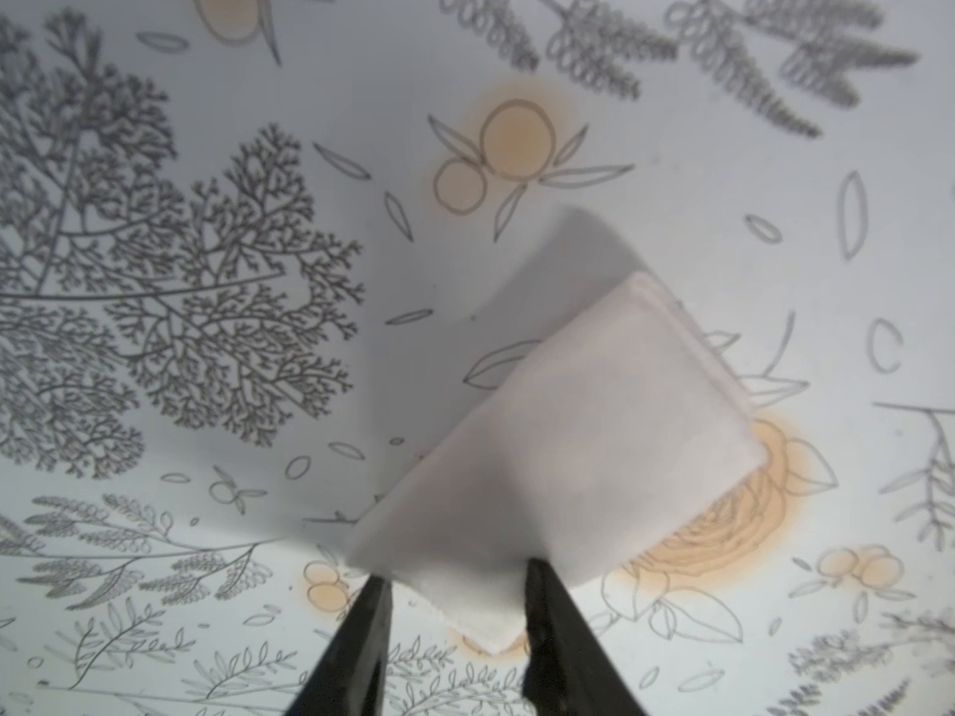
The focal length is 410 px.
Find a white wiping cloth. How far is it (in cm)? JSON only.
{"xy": [610, 440], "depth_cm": 8.2}
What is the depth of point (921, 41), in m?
0.059
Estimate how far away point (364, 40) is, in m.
0.062
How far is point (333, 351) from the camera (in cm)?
8.1
